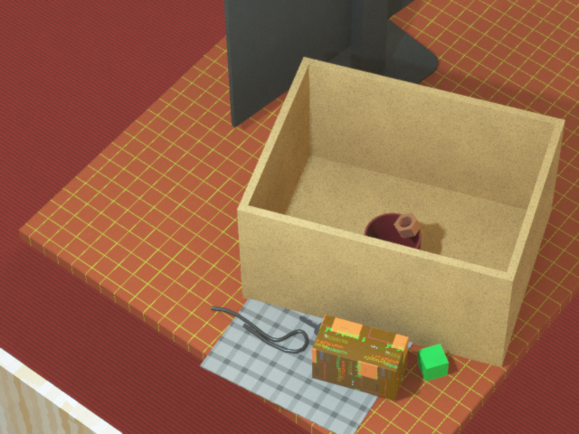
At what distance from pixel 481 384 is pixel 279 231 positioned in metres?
0.376

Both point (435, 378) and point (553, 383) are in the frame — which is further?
point (553, 383)

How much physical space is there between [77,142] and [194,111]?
122.2 cm

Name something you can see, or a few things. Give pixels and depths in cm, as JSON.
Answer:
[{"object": "block", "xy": [432, 363], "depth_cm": 283.2}]

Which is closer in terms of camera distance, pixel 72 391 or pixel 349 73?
pixel 349 73

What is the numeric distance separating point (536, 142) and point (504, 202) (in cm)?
16.5

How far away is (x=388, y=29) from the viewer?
3.251 metres

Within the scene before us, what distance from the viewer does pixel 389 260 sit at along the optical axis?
2.747 m

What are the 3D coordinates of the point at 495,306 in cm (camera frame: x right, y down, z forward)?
(28.8, 12.6, 275.1)

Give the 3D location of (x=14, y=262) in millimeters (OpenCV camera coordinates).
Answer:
(-582, 96, 4152)

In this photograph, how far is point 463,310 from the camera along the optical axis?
9.131 ft

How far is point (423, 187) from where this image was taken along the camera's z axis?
3.062 metres

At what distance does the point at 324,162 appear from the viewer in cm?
309.5

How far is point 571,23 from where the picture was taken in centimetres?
326.5

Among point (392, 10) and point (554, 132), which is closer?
point (554, 132)

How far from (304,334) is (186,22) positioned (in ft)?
5.876

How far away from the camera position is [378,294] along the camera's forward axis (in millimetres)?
2821

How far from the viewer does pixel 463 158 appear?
9.794 ft
